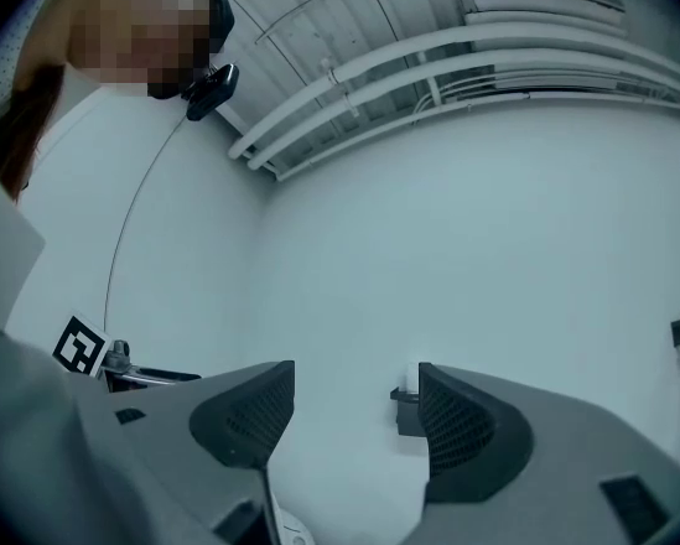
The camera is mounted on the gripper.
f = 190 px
Question: Could you estimate how far pixel (406, 250) is from the camera? No need to be exact.
Answer: 70 cm

Question: please estimate depth for pixel (292, 169)
No need to be exact.
Answer: 128 cm

Question: So how far away from us is the holder seen at (404, 413) in this picture? No need to be exact.
Answer: 42 cm

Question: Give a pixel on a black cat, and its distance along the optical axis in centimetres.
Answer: not found

